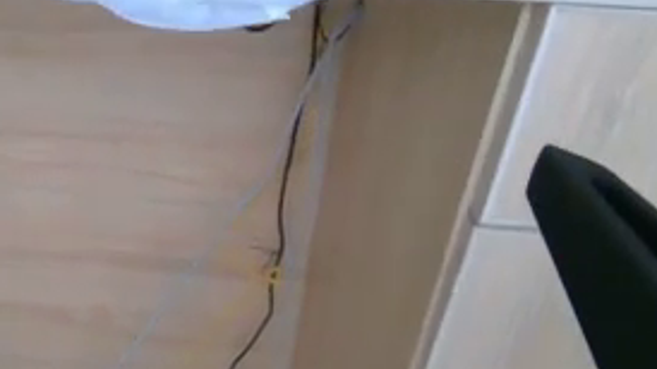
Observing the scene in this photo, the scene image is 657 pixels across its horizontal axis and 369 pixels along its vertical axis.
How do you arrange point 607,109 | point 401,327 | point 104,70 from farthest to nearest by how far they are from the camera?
point 104,70 > point 401,327 > point 607,109

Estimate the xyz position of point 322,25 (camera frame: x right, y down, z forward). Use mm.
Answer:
(-10, -167, 839)

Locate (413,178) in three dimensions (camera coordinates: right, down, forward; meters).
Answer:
(0.056, -0.003, 0.565)

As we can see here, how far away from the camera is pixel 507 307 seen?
504mm

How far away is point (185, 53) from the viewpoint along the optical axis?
0.870m

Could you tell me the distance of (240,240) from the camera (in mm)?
1022

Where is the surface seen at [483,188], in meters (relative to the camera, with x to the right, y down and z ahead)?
(0.082, 0.003, 0.456)

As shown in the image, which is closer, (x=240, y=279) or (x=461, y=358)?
(x=461, y=358)

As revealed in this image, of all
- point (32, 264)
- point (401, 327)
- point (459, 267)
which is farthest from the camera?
point (32, 264)

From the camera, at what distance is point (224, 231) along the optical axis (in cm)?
101.4

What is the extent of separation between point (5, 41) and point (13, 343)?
19.96 inches

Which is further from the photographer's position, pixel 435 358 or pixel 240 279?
pixel 240 279

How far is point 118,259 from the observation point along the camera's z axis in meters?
1.034

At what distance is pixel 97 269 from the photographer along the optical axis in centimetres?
104.4

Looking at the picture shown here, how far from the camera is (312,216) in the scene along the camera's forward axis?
99.0 centimetres

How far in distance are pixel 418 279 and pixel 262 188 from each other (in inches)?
18.04

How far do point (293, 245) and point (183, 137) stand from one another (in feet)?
0.680

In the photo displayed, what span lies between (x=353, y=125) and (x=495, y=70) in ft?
1.179

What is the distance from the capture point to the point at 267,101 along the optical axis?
910 millimetres

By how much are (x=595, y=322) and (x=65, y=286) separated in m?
1.030

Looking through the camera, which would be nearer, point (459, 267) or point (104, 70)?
point (459, 267)

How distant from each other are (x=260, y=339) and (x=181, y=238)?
20.9cm

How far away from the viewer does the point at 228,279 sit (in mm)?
1060
